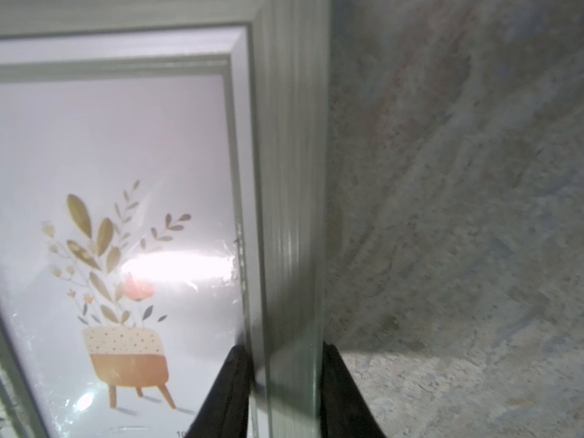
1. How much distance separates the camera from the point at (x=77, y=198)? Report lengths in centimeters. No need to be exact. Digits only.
7
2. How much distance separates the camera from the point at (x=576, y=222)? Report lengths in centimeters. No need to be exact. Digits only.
9
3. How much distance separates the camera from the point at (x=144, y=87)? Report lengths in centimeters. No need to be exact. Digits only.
6
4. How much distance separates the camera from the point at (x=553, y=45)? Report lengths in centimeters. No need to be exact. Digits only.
7
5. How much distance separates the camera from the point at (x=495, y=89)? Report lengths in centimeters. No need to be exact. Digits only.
7
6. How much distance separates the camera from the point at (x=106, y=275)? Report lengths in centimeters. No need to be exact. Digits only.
8
